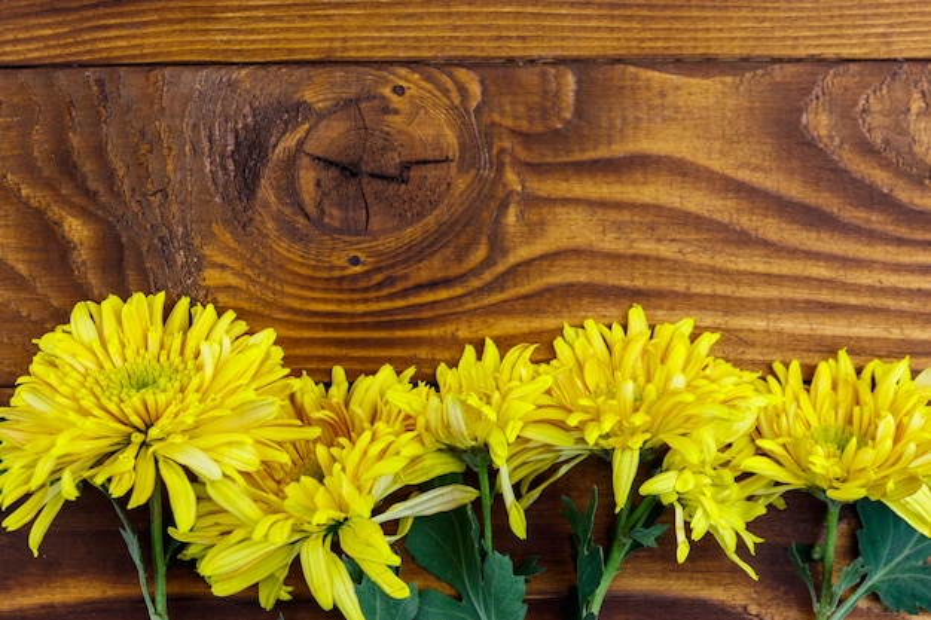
Query: How far away from the viewer does the knot in wood @ column 377, row 164 sit?
[1] 25.5 cm
[2] 42.0 cm
Result: 2
Query: How far away from the viewer does the yellow petal @ column 179, row 494 sit?
[1] 36.8 cm
[2] 79.9 cm
Result: 1
Query: How far away from the viewer does the flower center @ column 143, row 390 sit?
[1] 37.0 cm
[2] 74.3 cm
Result: 1
Query: How far away from the viewer does the green leaf @ column 803, row 567 sit?
[1] 145.8 cm
[2] 22.2 cm
[3] 41.5 cm
[4] 77.8 cm
Result: 3
